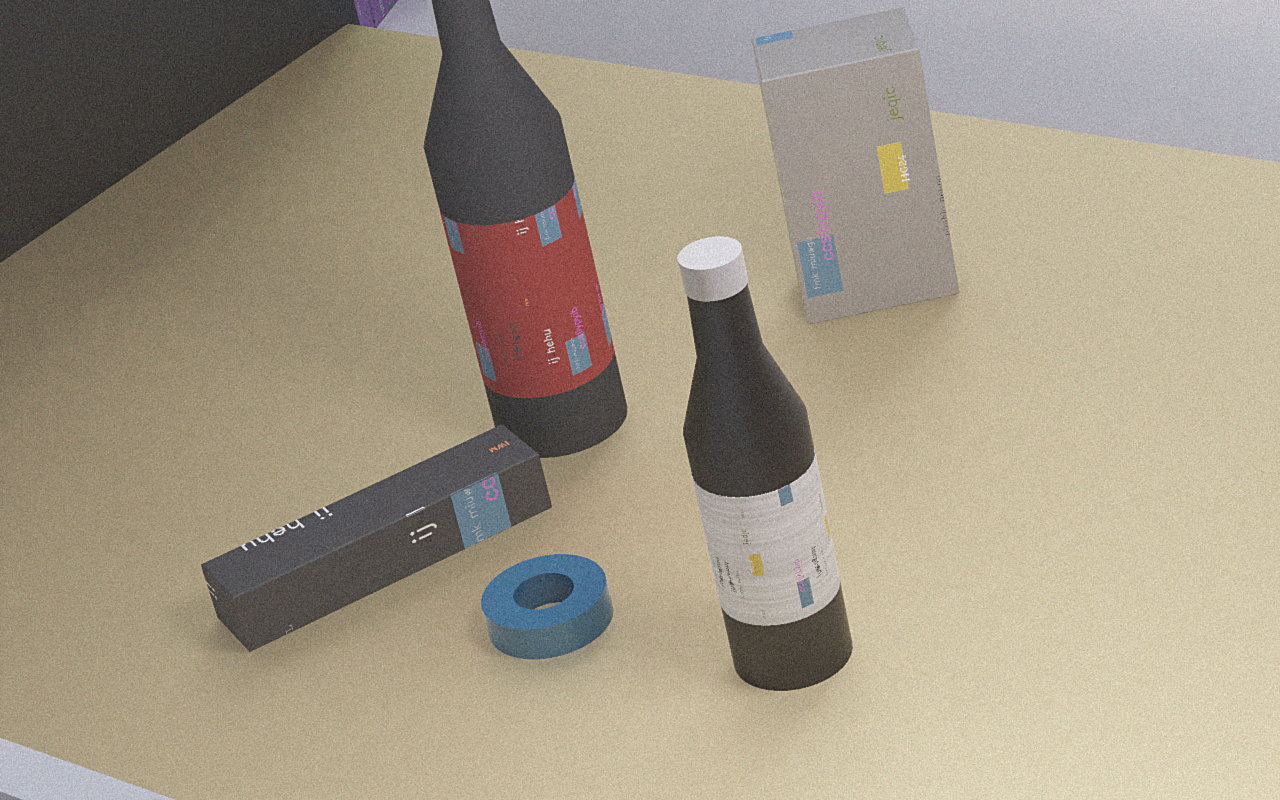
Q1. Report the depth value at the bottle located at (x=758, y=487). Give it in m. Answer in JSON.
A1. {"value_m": 1.54}

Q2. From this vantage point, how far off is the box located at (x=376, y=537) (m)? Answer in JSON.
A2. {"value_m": 1.73}

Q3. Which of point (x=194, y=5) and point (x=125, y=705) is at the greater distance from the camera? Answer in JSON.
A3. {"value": "point (x=194, y=5)"}

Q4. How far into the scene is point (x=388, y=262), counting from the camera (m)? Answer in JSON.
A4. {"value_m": 2.06}

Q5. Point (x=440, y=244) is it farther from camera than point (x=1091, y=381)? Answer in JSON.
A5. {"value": true}

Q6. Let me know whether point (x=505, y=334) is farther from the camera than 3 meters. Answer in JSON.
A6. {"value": false}

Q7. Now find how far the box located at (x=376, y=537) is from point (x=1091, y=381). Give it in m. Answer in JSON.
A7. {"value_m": 0.40}

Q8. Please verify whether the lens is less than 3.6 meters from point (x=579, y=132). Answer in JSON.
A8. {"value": true}

